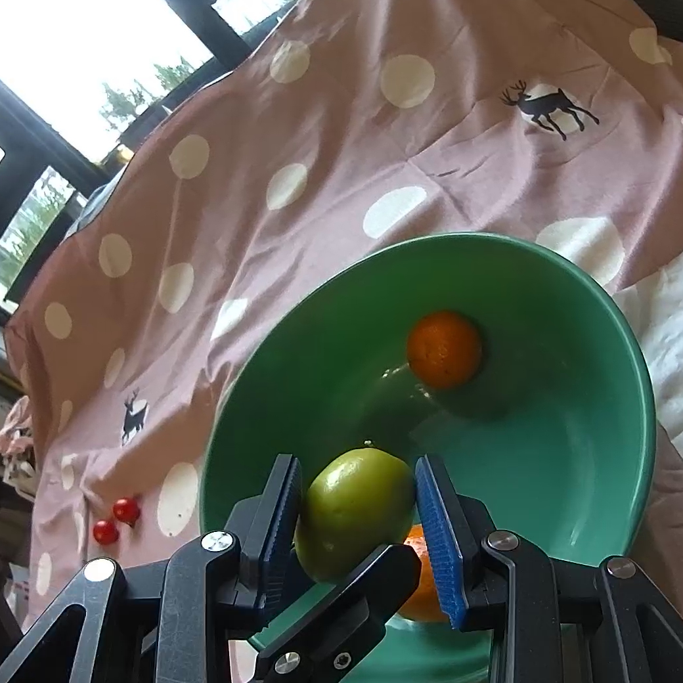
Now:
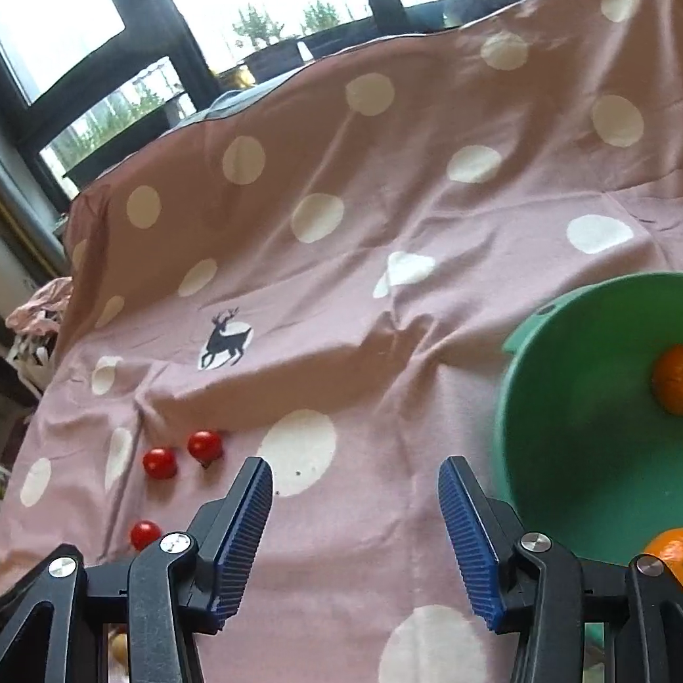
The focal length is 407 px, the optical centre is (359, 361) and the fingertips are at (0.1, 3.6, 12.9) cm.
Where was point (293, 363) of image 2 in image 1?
[157, 430]
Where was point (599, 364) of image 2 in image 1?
[349, 365]
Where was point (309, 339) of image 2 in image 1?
[169, 404]
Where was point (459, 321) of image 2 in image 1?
[247, 358]
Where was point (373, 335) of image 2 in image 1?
[196, 392]
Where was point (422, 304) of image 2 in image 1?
[233, 349]
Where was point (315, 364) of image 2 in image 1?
[171, 426]
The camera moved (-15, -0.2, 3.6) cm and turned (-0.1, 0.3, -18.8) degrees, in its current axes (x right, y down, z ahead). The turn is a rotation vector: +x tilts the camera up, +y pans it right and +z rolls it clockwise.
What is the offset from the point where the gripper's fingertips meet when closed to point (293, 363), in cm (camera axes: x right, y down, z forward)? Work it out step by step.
Match in image 1: (157, 430)
Lens distortion: too large to triangulate
Depth by eye: about 30.8 cm
Right of the camera = (x - centre x) * depth / focal length = (293 - 359) * 30.8 / 407 = -5.0 cm
Down from the camera = (y - centre y) * depth / focal length = (363 - 361) * 30.8 / 407 = 0.2 cm
From the fingertips = (right, down, depth) - fingertips = (-5.0, 0.2, 30.8) - (0.1, 3.6, 12.9) = (-5.1, -3.4, 17.9) cm
Is that point where the fingertips would close? no
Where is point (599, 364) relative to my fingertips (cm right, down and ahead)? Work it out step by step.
Match in image 1: (349, 365)
Lens distortion: too large to triangulate
Depth by eye: about 20.9 cm
Right of the camera: about 14.2 cm
Down from the camera: about 0.1 cm
From the fingertips = (right, down, depth) - fingertips = (14.2, 0.1, 20.9) - (0.1, 3.6, 12.9) = (14.1, -3.5, 8.0) cm
Is that point where the fingertips would close? no
